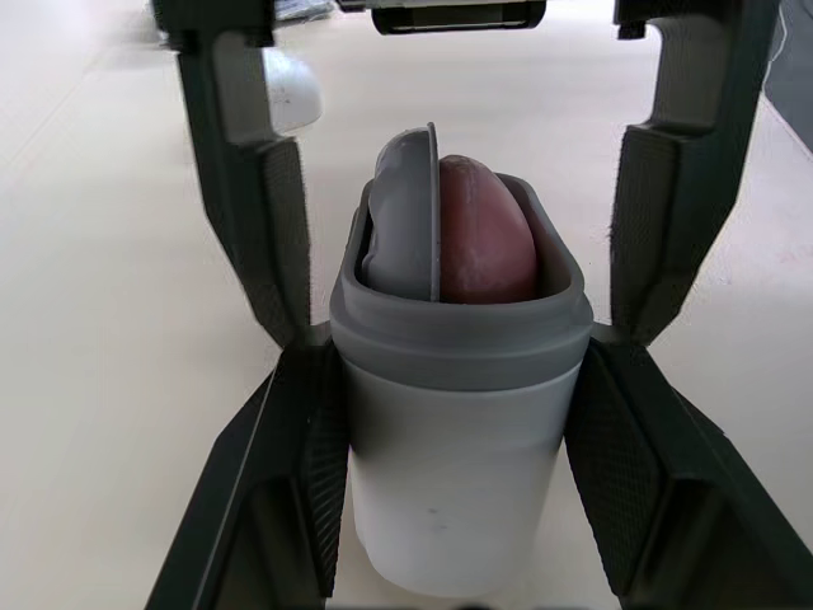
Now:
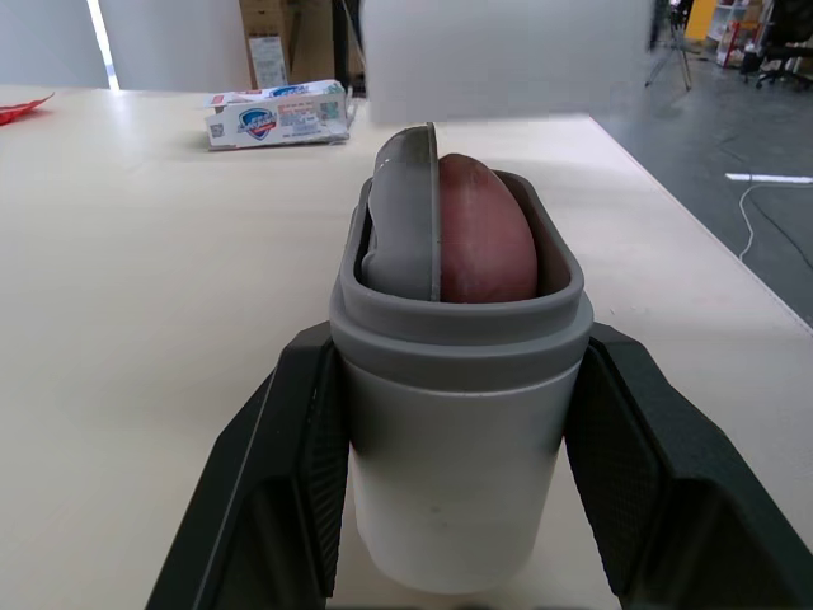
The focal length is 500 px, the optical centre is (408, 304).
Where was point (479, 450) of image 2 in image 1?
moved
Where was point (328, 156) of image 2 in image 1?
[310, 41]
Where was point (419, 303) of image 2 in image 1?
moved
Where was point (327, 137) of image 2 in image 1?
[305, 12]
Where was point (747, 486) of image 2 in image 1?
on the gripper
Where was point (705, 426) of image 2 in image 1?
on the gripper
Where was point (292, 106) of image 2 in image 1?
out of view
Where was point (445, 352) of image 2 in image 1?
moved
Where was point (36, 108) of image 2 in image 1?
out of view
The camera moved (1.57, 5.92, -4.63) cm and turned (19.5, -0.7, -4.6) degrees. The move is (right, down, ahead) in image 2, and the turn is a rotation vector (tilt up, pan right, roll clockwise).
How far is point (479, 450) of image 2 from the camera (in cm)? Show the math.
In image 1: it moved, so can't triangulate
Estimated depth: about 7.6 cm
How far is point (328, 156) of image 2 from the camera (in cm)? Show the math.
In image 1: (310, 41)
Lens distortion: small
With the camera's turn undone = (310, 41) rotated by (-19.5, 0.7, 4.6) degrees = (339, 226)
Disparity in y = 226 - 156 = 70 px
Pixels from centre = 226 - 304 = -78 px
Depth = (focal length * move down - pixels from centre * move ahead) / disparity = (500 * 5.92 - (-78) * (-4.63)) / 70 = (2960 - 361.14) / 70 = 2598.86 / 70 = 37.1 cm
